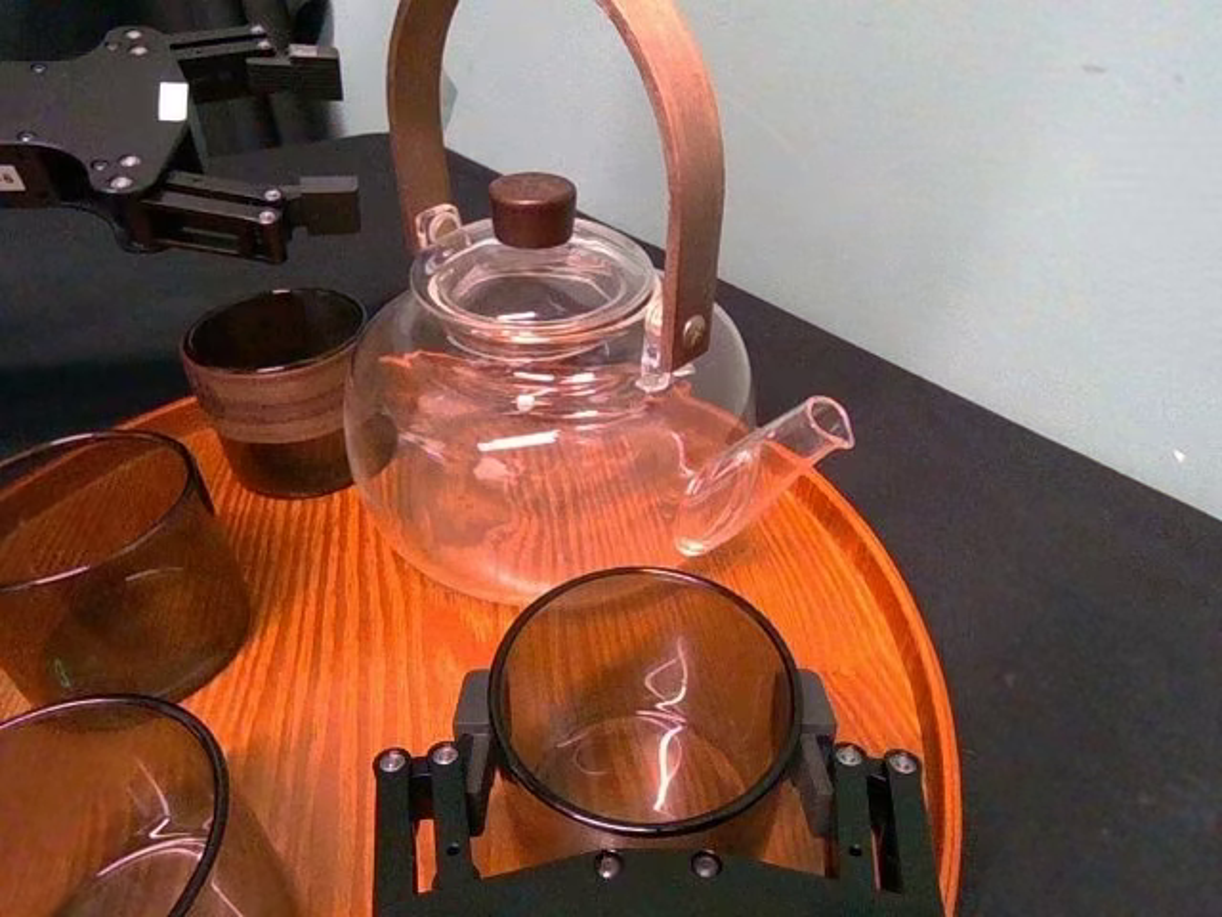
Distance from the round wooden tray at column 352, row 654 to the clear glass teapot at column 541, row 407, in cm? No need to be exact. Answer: About 10 cm
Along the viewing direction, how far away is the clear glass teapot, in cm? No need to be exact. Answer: About 21 cm
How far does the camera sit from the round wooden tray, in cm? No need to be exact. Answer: About 23 cm
